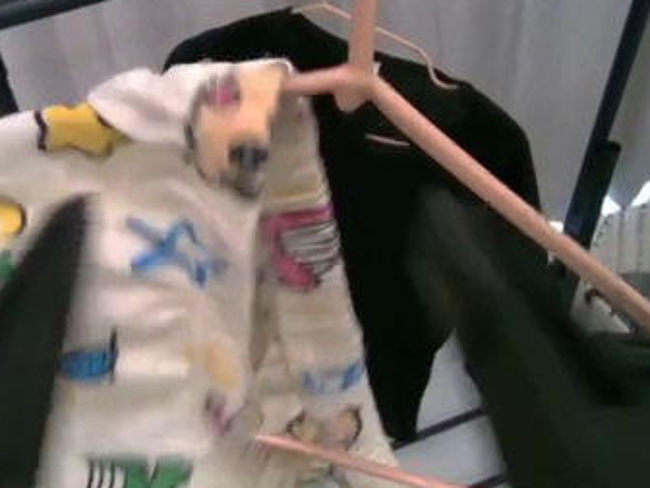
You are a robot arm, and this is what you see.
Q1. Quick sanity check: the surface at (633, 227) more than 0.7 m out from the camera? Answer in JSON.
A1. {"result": true}

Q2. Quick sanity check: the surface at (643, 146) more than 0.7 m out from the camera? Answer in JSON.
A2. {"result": true}

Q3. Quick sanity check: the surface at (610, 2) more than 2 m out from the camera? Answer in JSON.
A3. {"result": false}

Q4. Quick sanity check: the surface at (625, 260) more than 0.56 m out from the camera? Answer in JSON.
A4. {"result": true}

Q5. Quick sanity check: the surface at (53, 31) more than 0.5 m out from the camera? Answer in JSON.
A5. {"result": true}

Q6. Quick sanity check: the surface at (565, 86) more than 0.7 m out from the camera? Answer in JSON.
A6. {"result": true}

